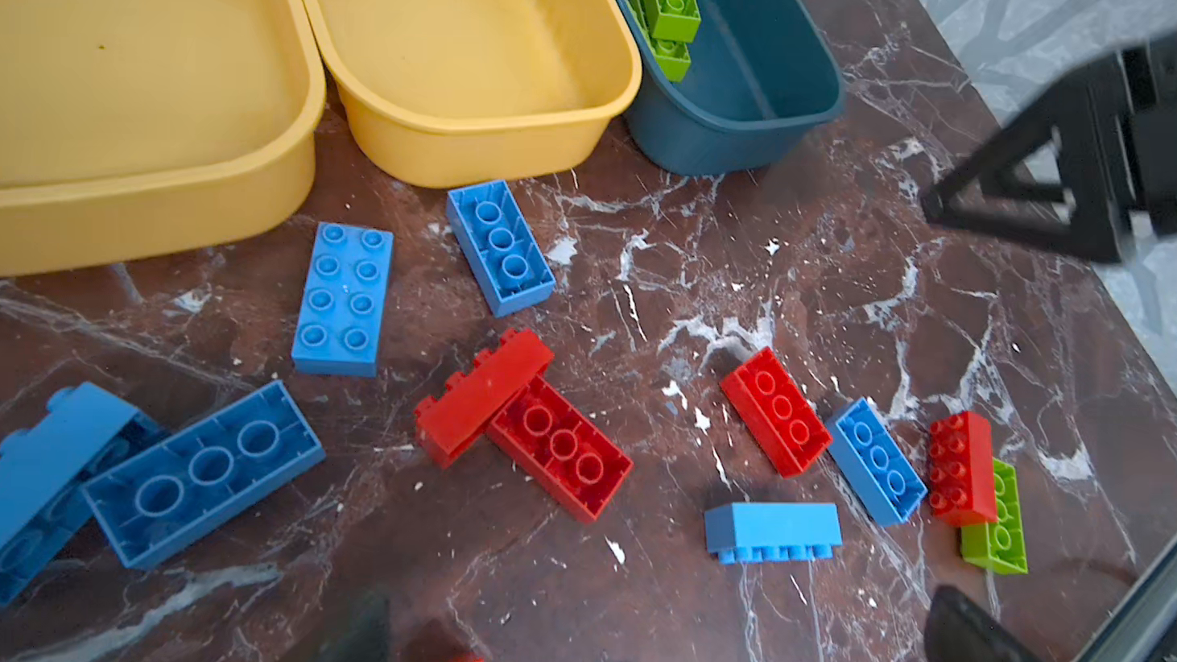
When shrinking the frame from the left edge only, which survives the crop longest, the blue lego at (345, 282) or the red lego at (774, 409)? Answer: The red lego.
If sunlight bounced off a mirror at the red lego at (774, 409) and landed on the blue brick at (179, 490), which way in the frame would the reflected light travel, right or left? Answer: Left.
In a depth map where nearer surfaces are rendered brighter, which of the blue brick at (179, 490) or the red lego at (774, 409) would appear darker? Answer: The red lego.
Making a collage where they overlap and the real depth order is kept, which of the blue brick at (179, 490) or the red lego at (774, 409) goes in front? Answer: The blue brick.
